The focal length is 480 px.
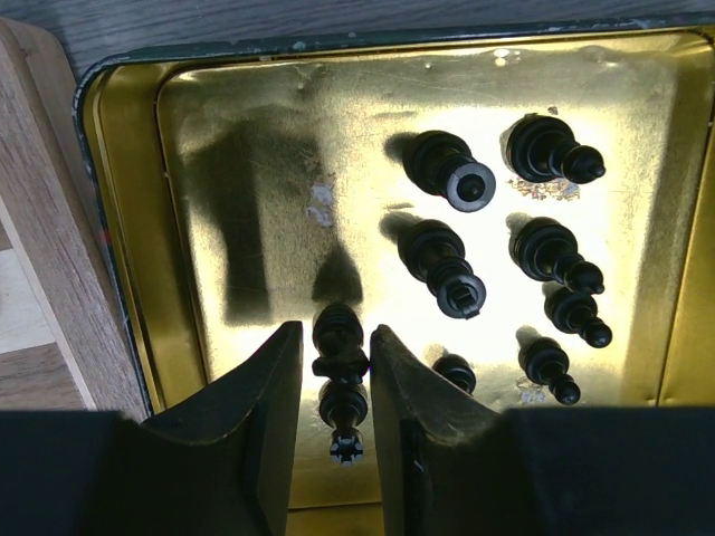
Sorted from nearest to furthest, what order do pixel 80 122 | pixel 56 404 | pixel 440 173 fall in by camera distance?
pixel 80 122
pixel 440 173
pixel 56 404

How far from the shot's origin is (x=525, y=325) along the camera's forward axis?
17.2cm

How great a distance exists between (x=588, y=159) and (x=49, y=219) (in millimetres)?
142

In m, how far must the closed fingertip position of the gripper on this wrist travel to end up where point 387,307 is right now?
0.026

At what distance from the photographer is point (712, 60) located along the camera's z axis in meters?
0.144

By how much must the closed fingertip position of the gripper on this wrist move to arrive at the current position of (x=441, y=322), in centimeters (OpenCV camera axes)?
(3.7, -0.1, 2.1)

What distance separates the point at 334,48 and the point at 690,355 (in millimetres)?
158

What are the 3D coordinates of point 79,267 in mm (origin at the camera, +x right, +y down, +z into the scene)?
(-78, 0, 133)

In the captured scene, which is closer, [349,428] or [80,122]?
[80,122]

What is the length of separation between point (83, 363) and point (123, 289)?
0.052m

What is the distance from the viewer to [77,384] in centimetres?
14.5

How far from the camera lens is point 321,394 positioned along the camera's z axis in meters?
0.177

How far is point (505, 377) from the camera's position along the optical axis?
0.589ft

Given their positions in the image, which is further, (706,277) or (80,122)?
(706,277)

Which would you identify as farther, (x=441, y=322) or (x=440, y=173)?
(x=441, y=322)

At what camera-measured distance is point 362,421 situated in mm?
181

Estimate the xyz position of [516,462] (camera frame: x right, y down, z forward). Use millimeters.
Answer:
(12, 14, 35)

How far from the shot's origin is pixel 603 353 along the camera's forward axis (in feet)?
0.583

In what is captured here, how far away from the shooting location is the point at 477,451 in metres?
0.043

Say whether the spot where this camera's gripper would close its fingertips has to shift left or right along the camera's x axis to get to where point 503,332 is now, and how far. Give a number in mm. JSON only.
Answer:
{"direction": "right", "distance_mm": 59}

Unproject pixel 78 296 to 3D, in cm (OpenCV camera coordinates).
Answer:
(-8.0, 0.8, 13.6)

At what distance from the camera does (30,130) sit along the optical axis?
121 millimetres

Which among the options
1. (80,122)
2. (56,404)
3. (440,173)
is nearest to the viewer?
(80,122)

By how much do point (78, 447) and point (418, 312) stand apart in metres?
0.143

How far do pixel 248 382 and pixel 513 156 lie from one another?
0.103m

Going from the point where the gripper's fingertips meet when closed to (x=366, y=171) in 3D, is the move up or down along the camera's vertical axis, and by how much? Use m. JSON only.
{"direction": "up", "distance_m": 0.050}

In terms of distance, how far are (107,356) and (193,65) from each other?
8.9 centimetres
